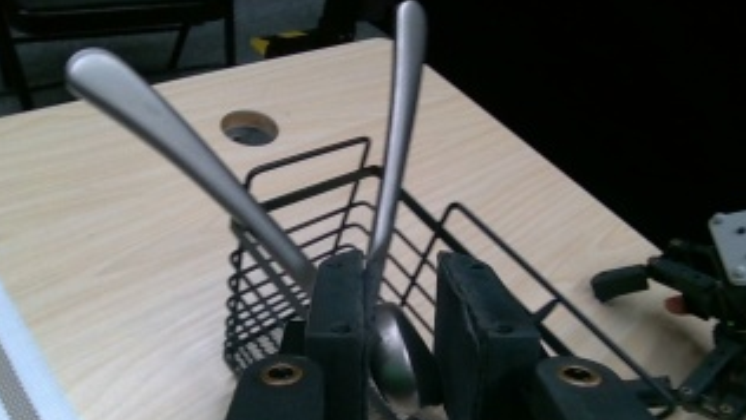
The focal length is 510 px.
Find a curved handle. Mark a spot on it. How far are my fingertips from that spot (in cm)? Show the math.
Where the fingertips would meet: at (402, 305), depth ≈ 11.4 cm
Curved handle: at (107, 83), depth ≈ 16.0 cm
Ahead = object depth - fingertip depth = 16.0 - 11.4 = 4.6 cm
Right of the fingertips ≈ -8.9 cm
Down from the fingertips ≈ -6.7 cm
Total distance = √(ahead² + right² + down²) = √(4.6² + (-8.9)² + (-6.7)²) = 12.1 cm
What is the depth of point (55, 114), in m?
0.399
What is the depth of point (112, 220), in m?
0.347
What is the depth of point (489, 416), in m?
0.080
